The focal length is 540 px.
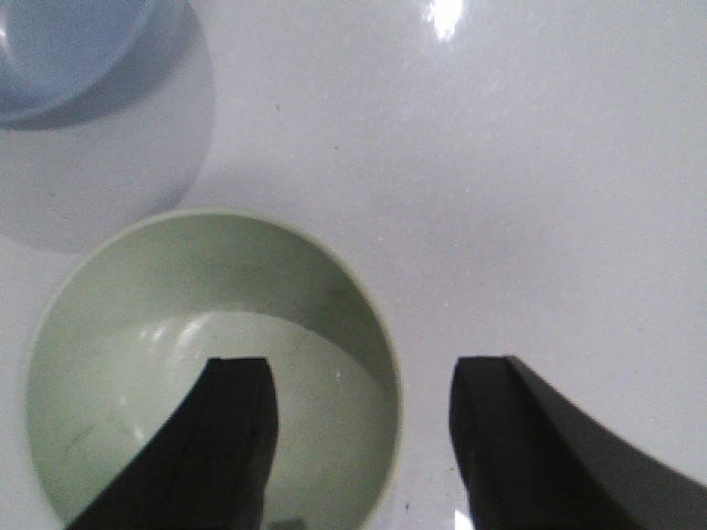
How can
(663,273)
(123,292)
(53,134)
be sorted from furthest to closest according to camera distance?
(53,134) > (663,273) > (123,292)

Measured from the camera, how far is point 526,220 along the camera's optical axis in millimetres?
234

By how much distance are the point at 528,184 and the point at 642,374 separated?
9.0 cm

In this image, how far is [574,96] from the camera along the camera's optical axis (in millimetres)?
237

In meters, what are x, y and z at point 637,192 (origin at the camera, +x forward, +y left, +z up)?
(0.231, -0.121, 0.025)

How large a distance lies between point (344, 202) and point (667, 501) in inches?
7.38

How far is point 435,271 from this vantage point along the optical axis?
236 mm

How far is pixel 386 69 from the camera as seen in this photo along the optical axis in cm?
24.6

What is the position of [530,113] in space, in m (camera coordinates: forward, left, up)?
(0.238, -0.079, 0.061)

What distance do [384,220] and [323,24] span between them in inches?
3.72

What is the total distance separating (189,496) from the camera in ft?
0.249

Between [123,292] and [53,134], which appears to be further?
[53,134]

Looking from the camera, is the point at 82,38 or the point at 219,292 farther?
the point at 82,38

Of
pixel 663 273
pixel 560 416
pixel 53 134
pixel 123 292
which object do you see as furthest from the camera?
pixel 53 134

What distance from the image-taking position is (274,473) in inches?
8.72

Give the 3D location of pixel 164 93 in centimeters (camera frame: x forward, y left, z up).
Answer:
(25.4, 8.6, 7.4)

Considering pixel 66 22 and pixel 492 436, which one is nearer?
pixel 492 436

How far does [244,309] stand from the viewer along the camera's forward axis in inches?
9.28

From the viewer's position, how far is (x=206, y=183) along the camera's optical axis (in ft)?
0.818

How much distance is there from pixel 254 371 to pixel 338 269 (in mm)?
86

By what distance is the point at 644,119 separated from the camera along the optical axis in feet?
0.766

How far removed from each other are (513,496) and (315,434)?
0.520 ft

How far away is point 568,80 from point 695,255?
91 millimetres
